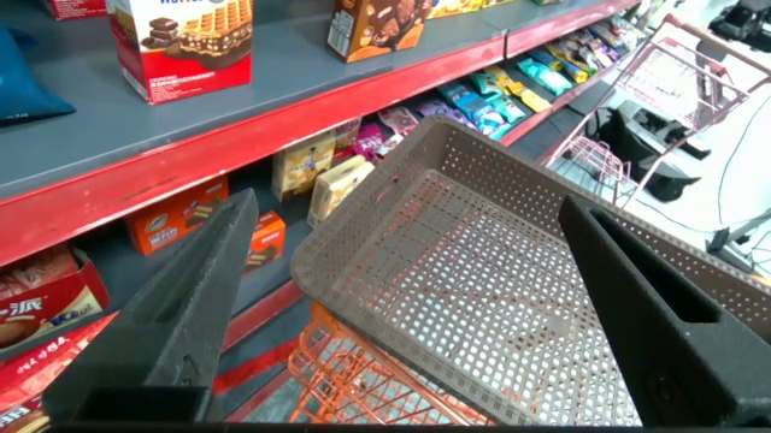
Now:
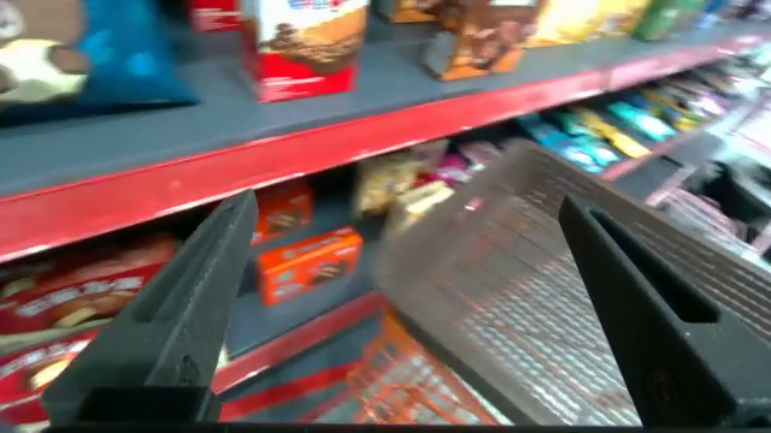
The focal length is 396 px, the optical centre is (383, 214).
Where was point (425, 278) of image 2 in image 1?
[350, 263]
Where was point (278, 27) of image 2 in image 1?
[154, 23]
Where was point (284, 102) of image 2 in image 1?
[176, 102]
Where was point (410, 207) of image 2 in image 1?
[331, 185]
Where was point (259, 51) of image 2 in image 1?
[137, 50]
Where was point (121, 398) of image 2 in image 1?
on the gripper
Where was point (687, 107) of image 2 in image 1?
[582, 60]
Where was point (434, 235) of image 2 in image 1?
[353, 222]
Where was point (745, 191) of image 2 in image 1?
[631, 133]
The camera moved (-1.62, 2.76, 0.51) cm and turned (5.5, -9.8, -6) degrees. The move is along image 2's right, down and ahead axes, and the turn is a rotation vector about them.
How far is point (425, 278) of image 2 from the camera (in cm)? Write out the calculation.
In image 1: (350, 263)
Lens distortion: small
Corrected for the turn = (350, 263) rotated by (-5.5, 9.8, 6) degrees = (411, 302)
Parallax in y = 302 - 278 = 24 px
Pixels from centre = 302 - 214 = 88 px
Depth = (focal length · move down - pixels from centre · move ahead) / parallax = (396 · 2.76 - 88 · 0.51) / 24 = (1092.96 - 44.88) / 24 = 1048.08 / 24 = 43.7 cm
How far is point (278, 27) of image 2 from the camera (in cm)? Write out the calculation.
In image 1: (154, 23)
Lens distortion: small
Corrected for the turn = (154, 23) rotated by (-5.5, 9.8, 6) degrees = (260, 63)
Parallax in y = 63 - 27 = 36 px
Pixels from centre = 63 - 214 = -151 px
Depth = (focal length · move down - pixels from centre · move ahead) / parallax = (396 · 2.76 - (-151) · 0.51) / 36 = (1092.96 - (-77.01)) / 36 = 1169.97 / 36 = 32.5 cm
